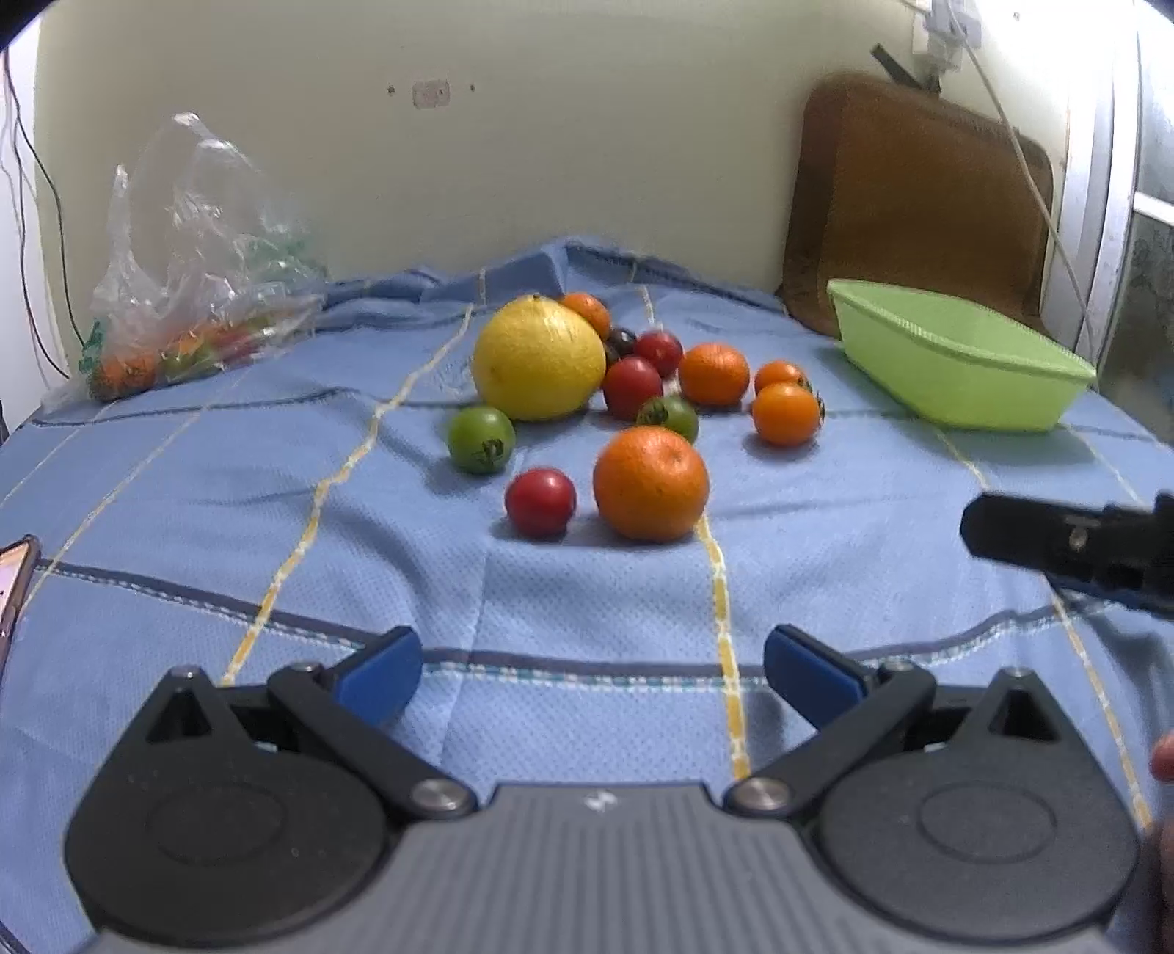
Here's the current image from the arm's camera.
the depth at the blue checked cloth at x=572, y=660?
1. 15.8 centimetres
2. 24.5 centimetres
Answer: 1
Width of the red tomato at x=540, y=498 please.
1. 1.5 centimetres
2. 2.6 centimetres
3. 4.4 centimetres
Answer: 2
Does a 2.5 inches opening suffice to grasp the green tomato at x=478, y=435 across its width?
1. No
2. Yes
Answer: 2
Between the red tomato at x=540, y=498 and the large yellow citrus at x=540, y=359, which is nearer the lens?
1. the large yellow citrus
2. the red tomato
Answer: 2
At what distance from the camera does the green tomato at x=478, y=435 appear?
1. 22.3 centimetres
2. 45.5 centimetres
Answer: 1
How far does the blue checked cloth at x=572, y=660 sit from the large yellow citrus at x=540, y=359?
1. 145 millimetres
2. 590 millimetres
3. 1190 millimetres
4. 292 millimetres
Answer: 1
